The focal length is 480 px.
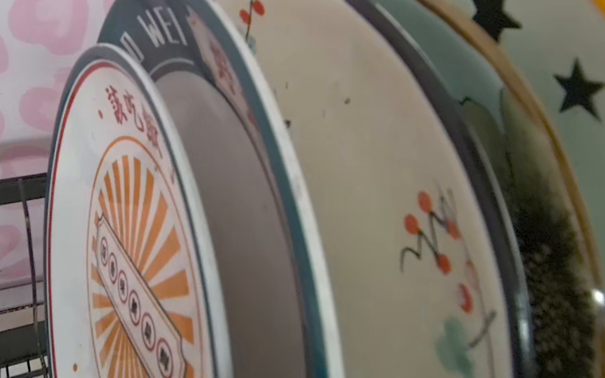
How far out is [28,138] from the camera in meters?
0.338

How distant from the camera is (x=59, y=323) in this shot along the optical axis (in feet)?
0.715

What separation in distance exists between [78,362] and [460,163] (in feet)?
0.586

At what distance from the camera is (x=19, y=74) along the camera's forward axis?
0.299 meters

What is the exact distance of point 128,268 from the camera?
0.165m

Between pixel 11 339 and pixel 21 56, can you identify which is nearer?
pixel 21 56

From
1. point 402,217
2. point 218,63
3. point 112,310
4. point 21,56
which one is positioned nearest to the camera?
point 218,63

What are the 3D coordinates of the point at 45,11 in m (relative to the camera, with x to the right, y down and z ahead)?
(-0.166, -0.109, 0.280)

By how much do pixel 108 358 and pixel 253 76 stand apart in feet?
0.458

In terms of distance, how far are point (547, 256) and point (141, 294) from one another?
0.110 m

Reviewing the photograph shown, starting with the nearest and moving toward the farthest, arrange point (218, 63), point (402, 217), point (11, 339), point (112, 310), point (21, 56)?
point (218, 63) < point (402, 217) < point (112, 310) < point (21, 56) < point (11, 339)

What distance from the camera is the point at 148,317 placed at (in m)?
0.153

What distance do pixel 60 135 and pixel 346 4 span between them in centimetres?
13.4

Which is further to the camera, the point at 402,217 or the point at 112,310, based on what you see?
the point at 112,310

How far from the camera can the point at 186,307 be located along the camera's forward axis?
5.21 inches

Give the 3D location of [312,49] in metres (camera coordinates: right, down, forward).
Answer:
(0.002, -0.041, 0.156)

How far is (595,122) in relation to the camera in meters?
0.138

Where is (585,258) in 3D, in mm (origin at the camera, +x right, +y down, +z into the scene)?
(55, 13, 122)

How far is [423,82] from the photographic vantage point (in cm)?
11.9

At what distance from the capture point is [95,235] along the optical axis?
0.620 feet

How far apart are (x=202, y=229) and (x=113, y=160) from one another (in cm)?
9.0

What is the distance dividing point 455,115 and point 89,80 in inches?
4.74

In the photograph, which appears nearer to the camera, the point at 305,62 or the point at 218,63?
the point at 218,63
